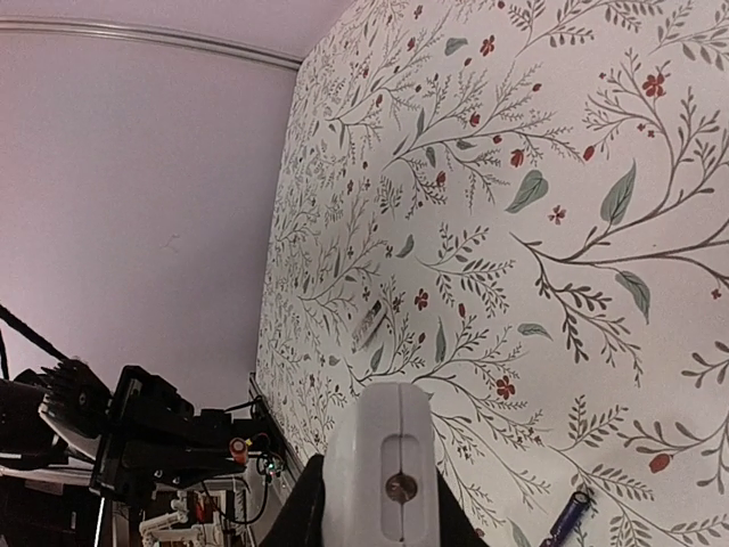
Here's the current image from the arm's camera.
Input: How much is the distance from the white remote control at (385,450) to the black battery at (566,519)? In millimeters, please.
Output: 158 millimeters
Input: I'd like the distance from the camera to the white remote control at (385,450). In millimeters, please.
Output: 62 millimeters
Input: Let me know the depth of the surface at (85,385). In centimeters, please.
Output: 17.3 centimeters
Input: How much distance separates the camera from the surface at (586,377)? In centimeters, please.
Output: 16.4 centimeters
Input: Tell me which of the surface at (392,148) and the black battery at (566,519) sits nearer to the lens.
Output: The black battery at (566,519)
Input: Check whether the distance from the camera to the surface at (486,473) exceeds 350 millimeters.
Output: No
